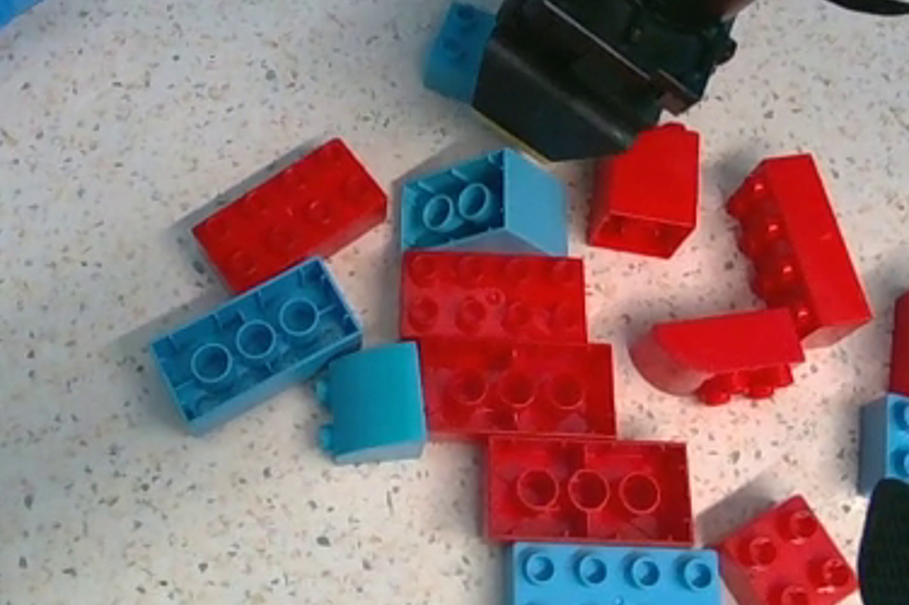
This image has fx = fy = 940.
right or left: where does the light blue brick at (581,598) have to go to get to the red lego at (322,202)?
left
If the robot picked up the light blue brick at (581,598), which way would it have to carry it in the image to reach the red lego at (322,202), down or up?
up
